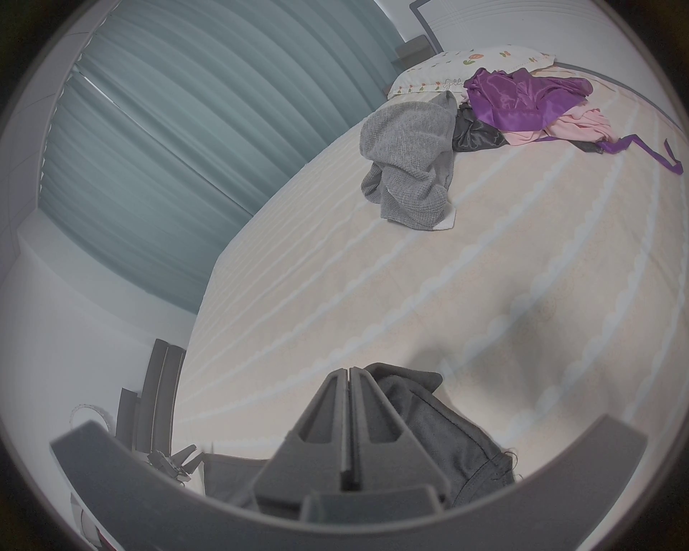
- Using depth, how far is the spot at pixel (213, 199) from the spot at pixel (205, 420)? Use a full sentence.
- The segment joining the spot at pixel (213, 199) and the spot at pixel (205, 420) has a length of 143.8 centimeters.
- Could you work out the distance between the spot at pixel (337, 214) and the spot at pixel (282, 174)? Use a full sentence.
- A straight line from the spot at pixel (337, 214) to the spot at pixel (282, 174) would be 110.2 centimeters long.
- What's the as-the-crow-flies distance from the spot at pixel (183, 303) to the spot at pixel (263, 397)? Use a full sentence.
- The spot at pixel (183, 303) and the spot at pixel (263, 397) sit about 243.3 centimeters from each other.
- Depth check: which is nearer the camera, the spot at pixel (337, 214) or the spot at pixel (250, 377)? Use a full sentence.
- Between the spot at pixel (337, 214) and the spot at pixel (250, 377), the one that comes first in depth is the spot at pixel (250, 377).
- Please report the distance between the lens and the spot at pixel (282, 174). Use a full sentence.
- The range from the camera to the spot at pixel (282, 174) is 121.0 centimeters.
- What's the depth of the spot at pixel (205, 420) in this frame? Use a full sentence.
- The photo places the spot at pixel (205, 420) at a depth of 32.7 centimeters.
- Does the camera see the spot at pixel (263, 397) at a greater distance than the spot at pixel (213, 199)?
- Nope.
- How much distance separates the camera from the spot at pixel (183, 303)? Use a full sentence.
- The camera depth at the spot at pixel (183, 303) is 183.8 centimeters.
